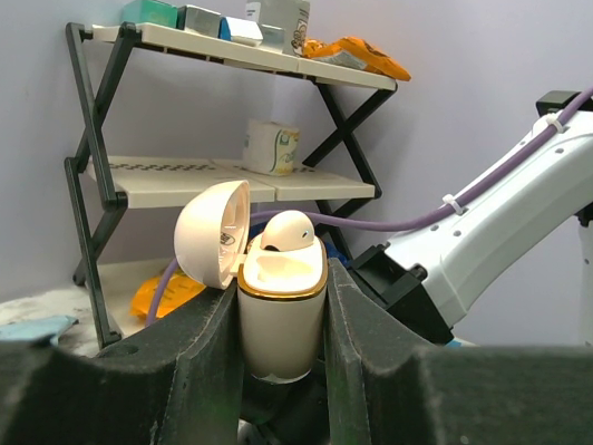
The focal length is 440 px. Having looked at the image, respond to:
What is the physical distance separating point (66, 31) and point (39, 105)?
0.12 metres

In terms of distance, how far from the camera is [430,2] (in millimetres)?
798

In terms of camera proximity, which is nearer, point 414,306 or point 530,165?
point 414,306

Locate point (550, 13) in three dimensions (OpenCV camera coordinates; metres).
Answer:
(0.412, -0.338, 0.686)

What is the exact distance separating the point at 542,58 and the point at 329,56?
0.35 metres

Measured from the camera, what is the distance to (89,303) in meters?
0.73

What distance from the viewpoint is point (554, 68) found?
2.274 feet

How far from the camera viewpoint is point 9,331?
1.852 feet

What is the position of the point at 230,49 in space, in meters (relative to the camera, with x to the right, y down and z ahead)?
(-0.087, -0.228, 0.571)

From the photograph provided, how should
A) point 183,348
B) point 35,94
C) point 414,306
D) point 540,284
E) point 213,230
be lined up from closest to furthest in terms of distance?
1. point 183,348
2. point 213,230
3. point 414,306
4. point 35,94
5. point 540,284

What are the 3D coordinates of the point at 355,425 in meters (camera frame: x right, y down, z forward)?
(0.008, 0.026, 0.056)

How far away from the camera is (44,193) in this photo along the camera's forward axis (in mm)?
706

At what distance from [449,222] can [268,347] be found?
0.23 meters

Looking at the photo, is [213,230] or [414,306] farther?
[414,306]

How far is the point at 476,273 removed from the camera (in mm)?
298

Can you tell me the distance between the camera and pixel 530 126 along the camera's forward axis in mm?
727

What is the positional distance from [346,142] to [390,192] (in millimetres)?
139

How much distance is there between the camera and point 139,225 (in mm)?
848

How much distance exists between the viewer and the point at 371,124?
2.969 feet

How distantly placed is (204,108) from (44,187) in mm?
334

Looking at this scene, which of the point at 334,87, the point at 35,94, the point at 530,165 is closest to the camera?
the point at 530,165

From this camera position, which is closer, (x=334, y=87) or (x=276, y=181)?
(x=276, y=181)

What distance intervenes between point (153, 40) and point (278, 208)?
0.60 metres
